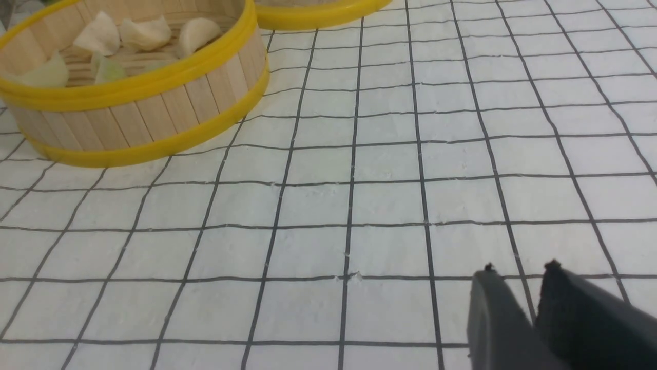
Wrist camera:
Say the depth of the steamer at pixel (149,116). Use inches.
13.9
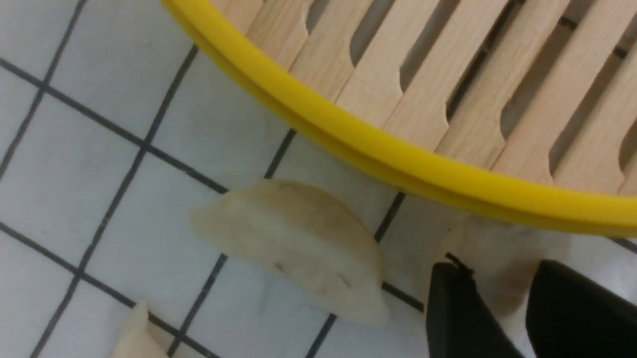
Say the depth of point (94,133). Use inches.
5.8
